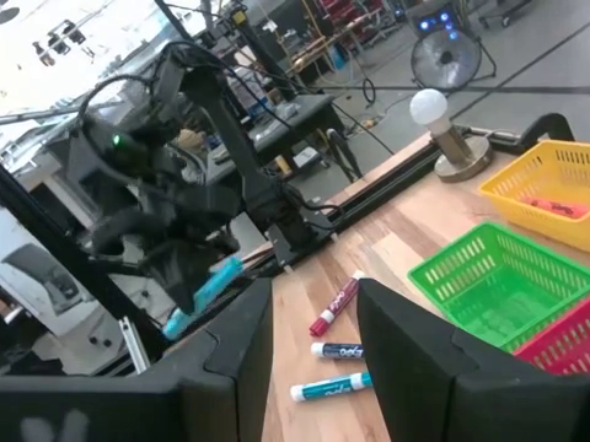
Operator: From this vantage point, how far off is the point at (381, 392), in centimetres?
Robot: 8.8 cm
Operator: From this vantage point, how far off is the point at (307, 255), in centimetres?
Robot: 76.6 cm
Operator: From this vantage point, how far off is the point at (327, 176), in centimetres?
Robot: 340.0 cm
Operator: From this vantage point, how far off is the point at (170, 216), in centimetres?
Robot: 42.4 cm
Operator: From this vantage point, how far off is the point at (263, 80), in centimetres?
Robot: 156.7 cm
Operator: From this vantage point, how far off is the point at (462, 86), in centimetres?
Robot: 346.1 cm
